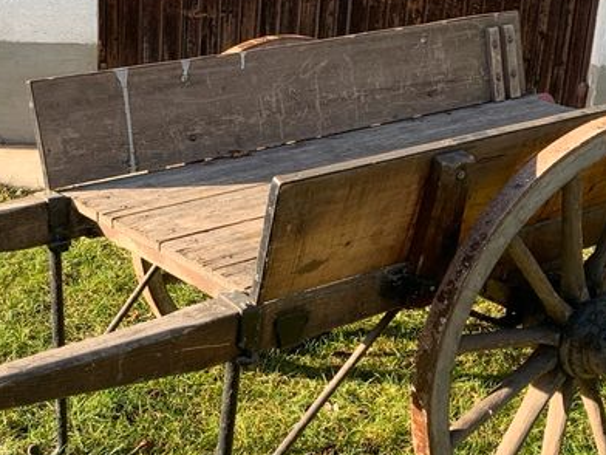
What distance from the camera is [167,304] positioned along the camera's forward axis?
361 cm

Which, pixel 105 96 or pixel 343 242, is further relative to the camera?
pixel 105 96

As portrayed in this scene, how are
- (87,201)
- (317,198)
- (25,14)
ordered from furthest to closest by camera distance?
(25,14), (87,201), (317,198)

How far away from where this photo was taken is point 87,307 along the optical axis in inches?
164

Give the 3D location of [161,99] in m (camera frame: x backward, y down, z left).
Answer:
(-2.98, -0.34, 0.38)

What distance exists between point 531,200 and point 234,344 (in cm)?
69

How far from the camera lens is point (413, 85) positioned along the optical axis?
11.6 feet

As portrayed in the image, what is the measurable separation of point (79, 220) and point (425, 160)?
3.02 ft

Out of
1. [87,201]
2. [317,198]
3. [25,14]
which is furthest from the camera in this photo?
[25,14]

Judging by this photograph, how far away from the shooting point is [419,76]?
3560mm

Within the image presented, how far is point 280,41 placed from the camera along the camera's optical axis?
11.3 feet

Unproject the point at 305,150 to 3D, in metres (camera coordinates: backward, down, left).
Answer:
(-3.20, -0.22, 0.00)

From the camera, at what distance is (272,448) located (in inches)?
130

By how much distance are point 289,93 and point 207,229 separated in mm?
770

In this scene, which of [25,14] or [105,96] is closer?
[105,96]

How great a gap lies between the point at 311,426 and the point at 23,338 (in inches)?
43.2

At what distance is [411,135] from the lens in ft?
11.0

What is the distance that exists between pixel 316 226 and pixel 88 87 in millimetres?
925

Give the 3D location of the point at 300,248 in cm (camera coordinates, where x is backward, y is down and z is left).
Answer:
(-219, 4, 1)

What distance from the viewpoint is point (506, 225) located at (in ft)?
7.72

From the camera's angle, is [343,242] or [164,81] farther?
[164,81]

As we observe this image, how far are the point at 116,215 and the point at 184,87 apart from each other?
21.1 inches

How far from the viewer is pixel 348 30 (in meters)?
6.62
